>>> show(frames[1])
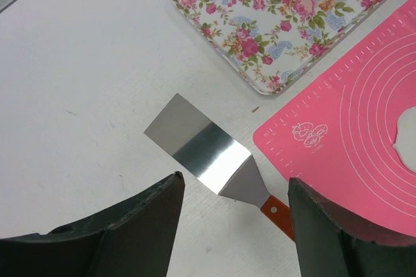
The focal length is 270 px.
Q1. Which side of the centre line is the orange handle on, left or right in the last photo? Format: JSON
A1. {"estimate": "right"}

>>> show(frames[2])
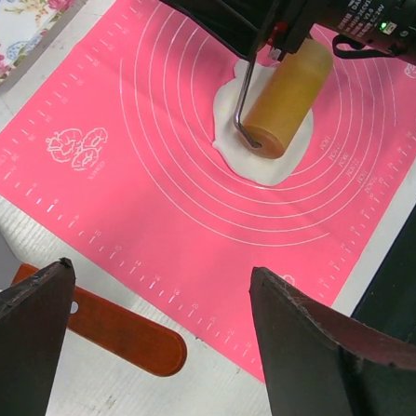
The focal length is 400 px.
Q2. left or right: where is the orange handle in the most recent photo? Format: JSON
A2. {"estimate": "left"}

